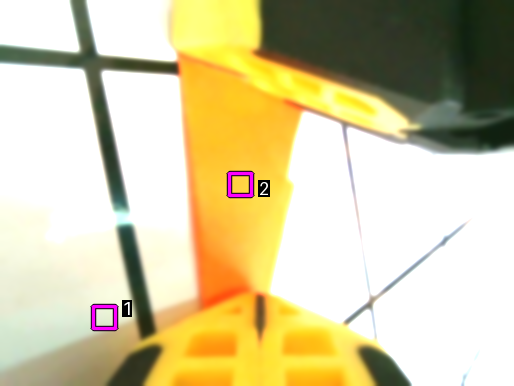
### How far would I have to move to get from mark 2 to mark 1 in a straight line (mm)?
around 51 mm

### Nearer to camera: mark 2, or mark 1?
mark 1

